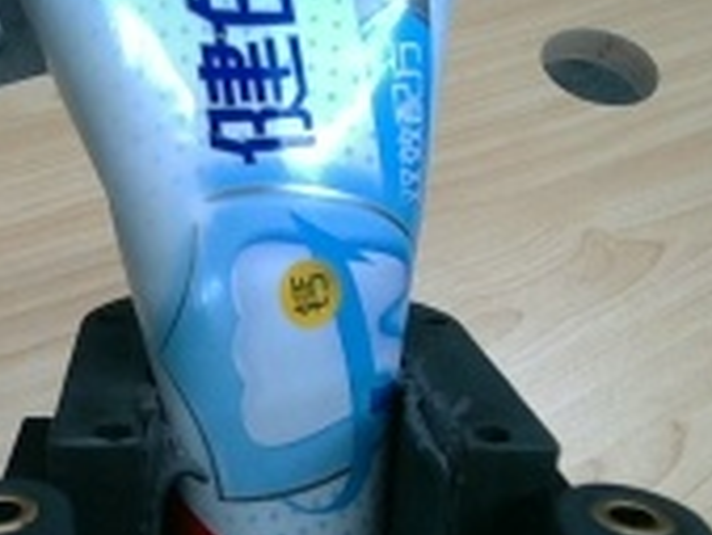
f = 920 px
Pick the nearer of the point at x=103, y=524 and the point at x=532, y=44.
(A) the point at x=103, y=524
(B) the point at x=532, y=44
(A) the point at x=103, y=524
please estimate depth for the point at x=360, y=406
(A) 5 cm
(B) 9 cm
(B) 9 cm
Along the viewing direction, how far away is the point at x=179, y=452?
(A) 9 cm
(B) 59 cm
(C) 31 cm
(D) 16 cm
(A) 9 cm
